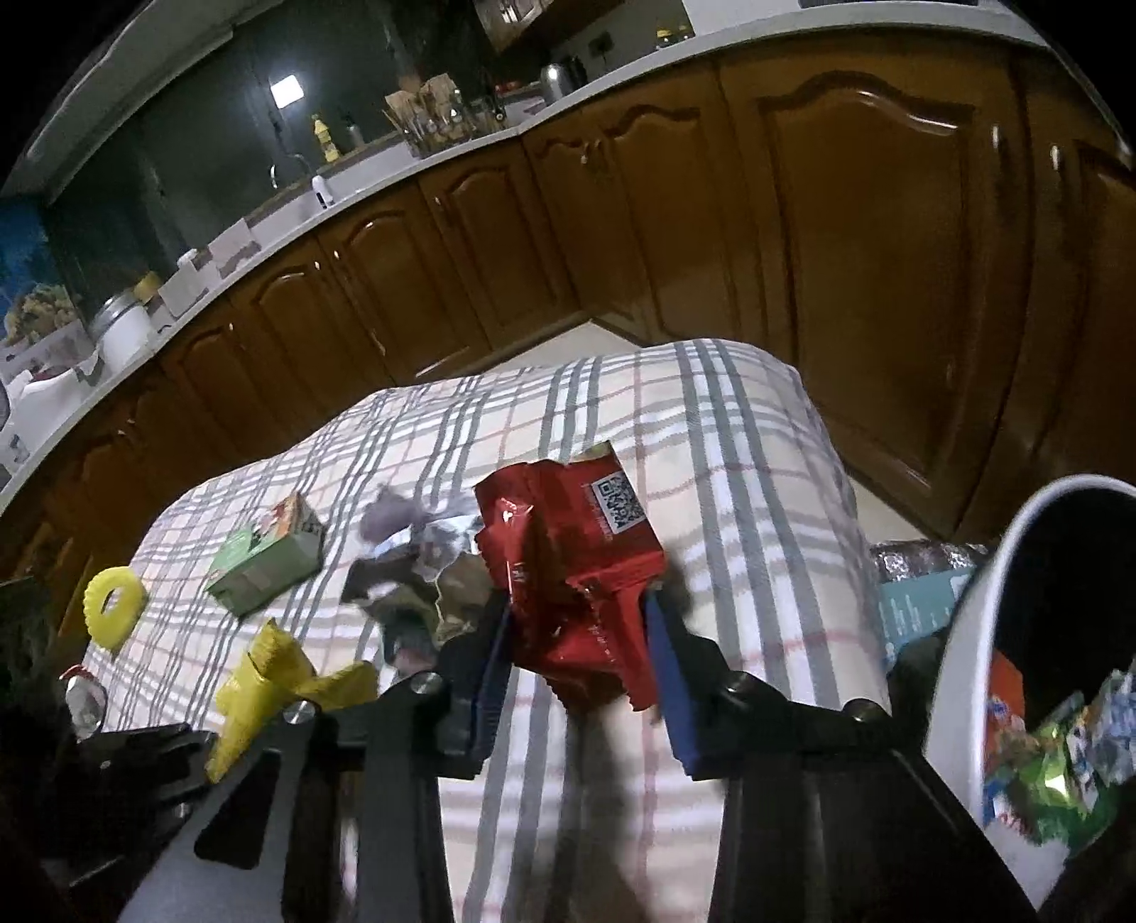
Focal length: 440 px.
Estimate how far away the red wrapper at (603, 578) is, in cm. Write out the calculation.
True size ≈ 4.4 cm
Edges: (512, 607), (664, 560)
Size in the image = √((664 - 512)² + (607 - 560)²) = 159 px
Distance from the camera = focal length · true size / size in the image = 440 · 4.4 / 159 = 12.2 cm
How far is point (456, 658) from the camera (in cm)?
8.7
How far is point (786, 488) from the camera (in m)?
0.14
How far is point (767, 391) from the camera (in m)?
0.20
